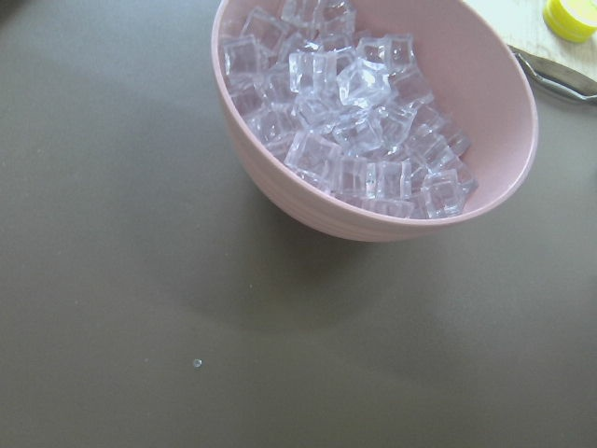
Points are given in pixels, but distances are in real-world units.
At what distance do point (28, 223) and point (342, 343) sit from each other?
198mm

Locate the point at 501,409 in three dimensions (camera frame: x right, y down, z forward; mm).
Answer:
(136, 123, 291)

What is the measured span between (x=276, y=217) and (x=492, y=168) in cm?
13.4

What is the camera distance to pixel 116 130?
274 mm

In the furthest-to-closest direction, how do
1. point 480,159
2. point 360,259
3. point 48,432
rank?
1. point 360,259
2. point 480,159
3. point 48,432

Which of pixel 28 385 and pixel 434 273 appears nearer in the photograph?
pixel 28 385

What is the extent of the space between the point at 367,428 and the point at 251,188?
16.7 centimetres

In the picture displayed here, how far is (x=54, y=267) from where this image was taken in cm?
24.2

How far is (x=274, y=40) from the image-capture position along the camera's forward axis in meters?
0.262

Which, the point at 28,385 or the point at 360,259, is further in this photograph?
the point at 360,259

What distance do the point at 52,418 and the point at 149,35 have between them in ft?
0.802

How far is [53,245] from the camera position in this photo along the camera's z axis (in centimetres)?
24.5

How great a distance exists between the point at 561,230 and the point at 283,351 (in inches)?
9.76

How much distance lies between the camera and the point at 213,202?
0.277 meters

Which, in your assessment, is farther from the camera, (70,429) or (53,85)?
(53,85)

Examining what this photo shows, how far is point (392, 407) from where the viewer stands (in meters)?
0.271

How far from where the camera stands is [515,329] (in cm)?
31.1

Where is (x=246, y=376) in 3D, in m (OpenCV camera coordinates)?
(-0.030, 0.087, 0.253)

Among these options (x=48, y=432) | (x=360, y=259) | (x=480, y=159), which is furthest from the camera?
(x=360, y=259)

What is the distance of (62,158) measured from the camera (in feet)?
0.853

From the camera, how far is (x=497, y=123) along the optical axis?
10.35 inches

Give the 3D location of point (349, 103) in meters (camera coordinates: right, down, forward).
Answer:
(0.031, -0.076, 0.267)

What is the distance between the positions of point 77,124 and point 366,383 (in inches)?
9.46
